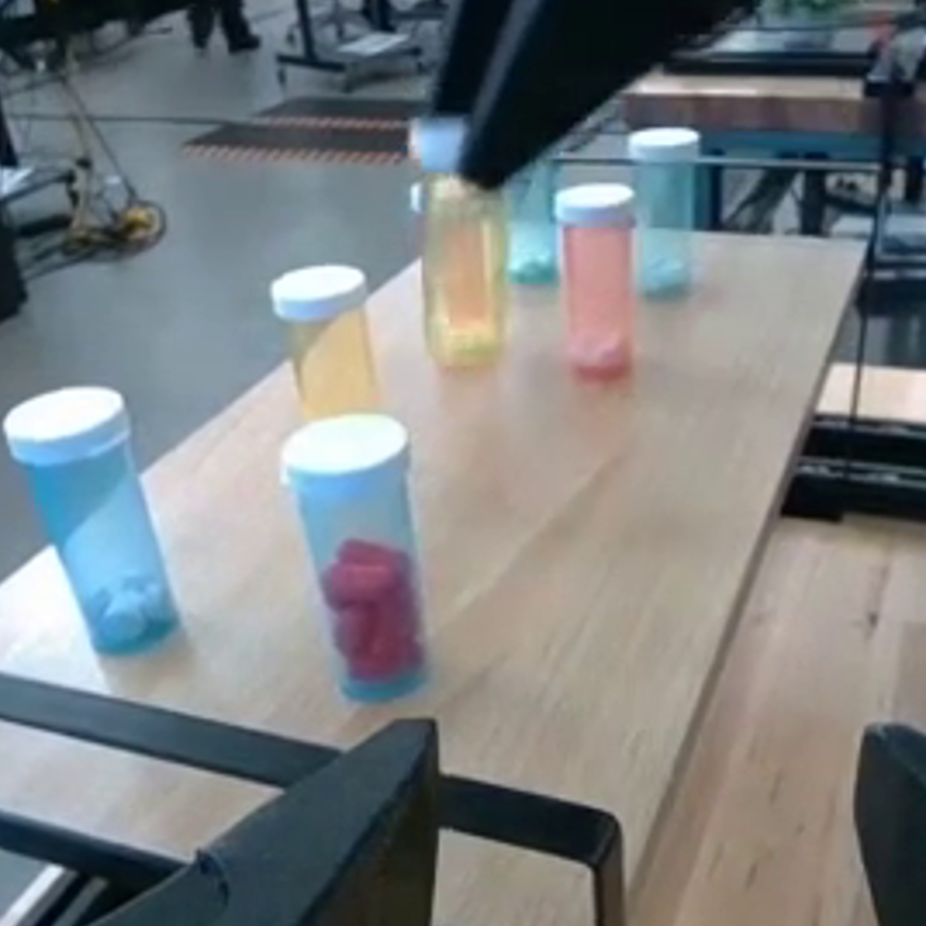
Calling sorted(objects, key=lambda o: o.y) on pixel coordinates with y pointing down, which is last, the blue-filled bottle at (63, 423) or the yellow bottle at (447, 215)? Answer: the blue-filled bottle
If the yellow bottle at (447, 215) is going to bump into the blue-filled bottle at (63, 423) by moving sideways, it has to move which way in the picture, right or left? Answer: left
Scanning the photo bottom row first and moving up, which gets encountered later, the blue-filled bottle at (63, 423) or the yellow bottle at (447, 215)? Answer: the yellow bottle
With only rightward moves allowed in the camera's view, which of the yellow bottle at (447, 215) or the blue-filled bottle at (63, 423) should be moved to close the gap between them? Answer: the blue-filled bottle
